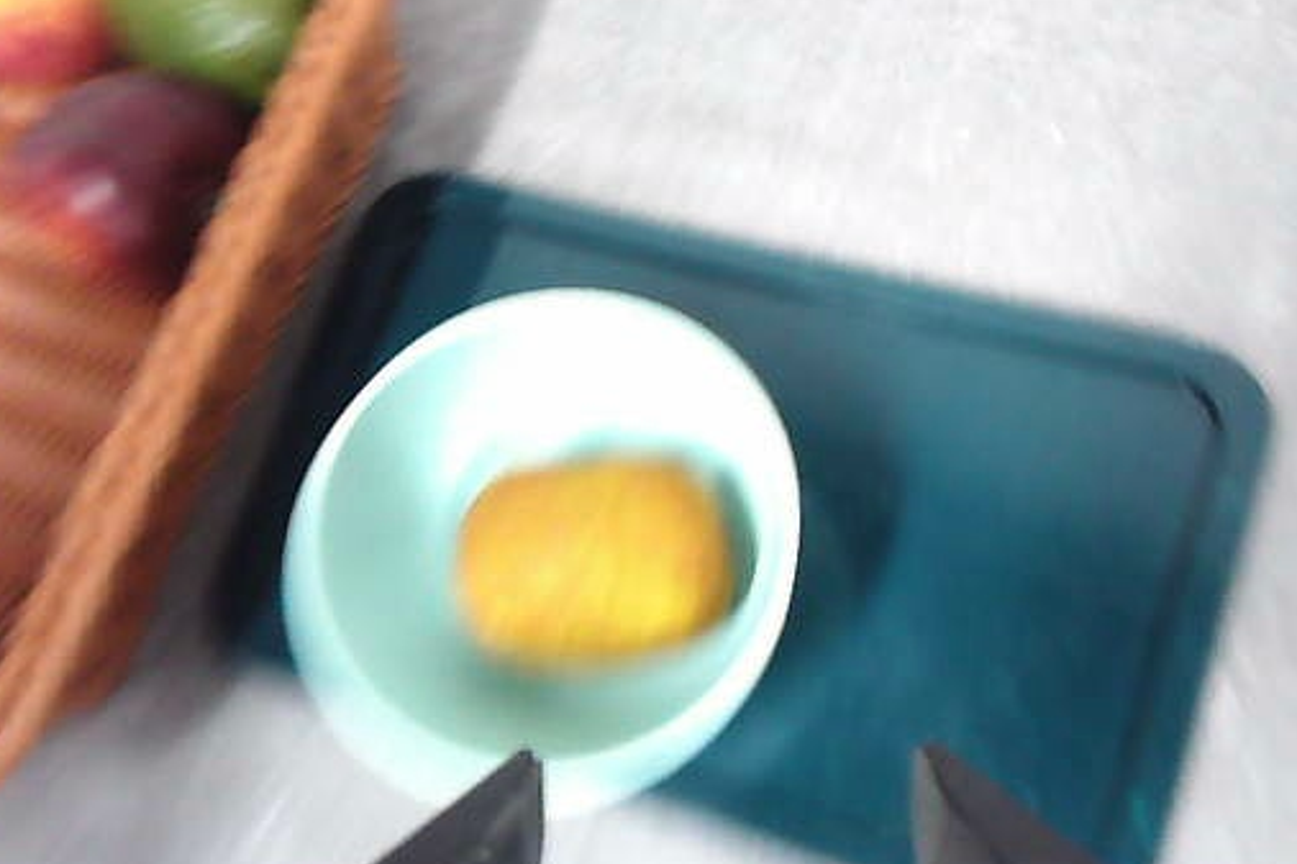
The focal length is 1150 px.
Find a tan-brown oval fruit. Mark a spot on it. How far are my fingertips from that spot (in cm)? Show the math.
Where the fingertips would meet: at (731, 786), depth ≈ 12.3 cm
Tan-brown oval fruit: at (595, 560), depth ≈ 27.2 cm
Forward = object depth − fingertip depth = 27.2 − 12.3 = 14.9 cm
Right of the fingertips ≈ -3.1 cm
Down from the fingertips ≈ -1.8 cm
Distance = √(forward² + right² + down²) = √(14.9² + (-3.1)² + (-1.8)²) = 15.3 cm
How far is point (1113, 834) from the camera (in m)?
0.28
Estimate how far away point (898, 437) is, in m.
0.32
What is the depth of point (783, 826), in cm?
29.5
